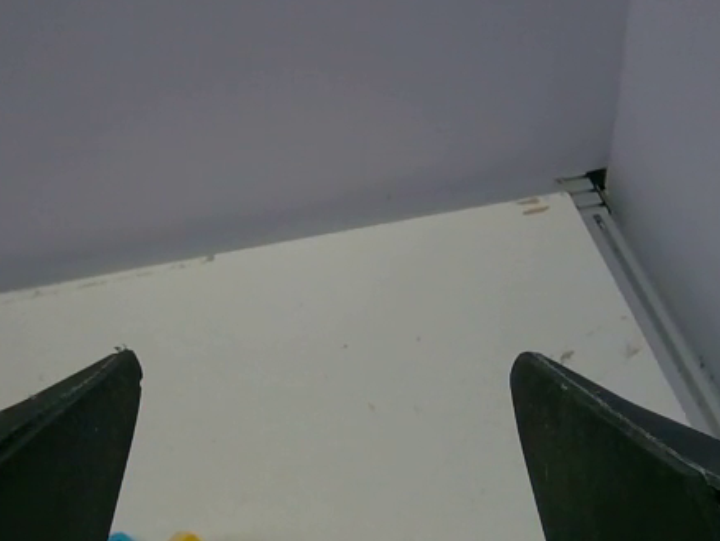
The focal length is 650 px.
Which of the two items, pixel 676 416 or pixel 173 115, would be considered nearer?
pixel 676 416

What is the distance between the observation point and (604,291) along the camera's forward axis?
66.5 centimetres

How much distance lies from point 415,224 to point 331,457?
1.064 ft

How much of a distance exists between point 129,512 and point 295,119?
45.0 centimetres

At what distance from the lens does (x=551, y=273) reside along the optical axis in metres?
0.696

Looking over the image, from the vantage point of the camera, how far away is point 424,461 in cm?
55.6

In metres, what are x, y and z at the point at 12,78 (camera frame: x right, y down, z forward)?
(-0.374, -0.207, 0.680)

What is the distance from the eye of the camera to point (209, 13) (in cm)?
65.5

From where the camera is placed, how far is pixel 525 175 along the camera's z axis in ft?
2.706

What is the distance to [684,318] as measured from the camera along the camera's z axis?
0.641 meters

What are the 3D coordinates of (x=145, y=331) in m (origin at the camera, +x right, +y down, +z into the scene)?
(-0.245, 0.070, 0.726)

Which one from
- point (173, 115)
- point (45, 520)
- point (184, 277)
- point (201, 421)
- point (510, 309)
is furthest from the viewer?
point (184, 277)

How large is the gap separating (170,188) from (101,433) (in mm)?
706

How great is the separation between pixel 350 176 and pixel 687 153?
0.369m

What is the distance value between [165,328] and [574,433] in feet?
2.188

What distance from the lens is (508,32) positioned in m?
0.698

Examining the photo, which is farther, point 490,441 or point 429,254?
point 429,254

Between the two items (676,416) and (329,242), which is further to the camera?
(329,242)

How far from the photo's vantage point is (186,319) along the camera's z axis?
73.0 centimetres

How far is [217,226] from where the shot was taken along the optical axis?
2.748 feet

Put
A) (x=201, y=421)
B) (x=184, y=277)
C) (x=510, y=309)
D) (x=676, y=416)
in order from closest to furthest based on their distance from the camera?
(x=676, y=416) → (x=201, y=421) → (x=510, y=309) → (x=184, y=277)

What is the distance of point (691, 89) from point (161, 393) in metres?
0.582

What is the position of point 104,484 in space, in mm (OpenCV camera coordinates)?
(-51, 42, 124)
